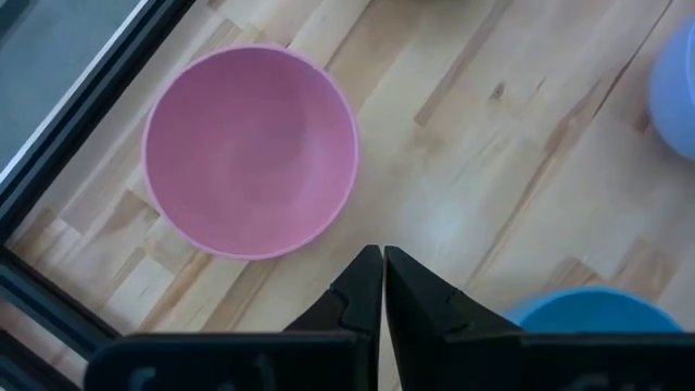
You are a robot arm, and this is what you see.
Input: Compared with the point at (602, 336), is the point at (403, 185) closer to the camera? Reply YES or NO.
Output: NO
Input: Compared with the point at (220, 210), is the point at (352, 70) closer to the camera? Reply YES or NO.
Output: NO
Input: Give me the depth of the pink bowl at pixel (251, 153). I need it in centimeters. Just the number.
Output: 30.1
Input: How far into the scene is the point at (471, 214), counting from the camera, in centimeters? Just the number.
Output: 30.7
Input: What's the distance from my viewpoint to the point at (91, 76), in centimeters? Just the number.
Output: 30.4
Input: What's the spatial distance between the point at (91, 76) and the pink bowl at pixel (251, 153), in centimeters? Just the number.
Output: 15.7
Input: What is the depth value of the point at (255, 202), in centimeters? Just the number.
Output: 29.7
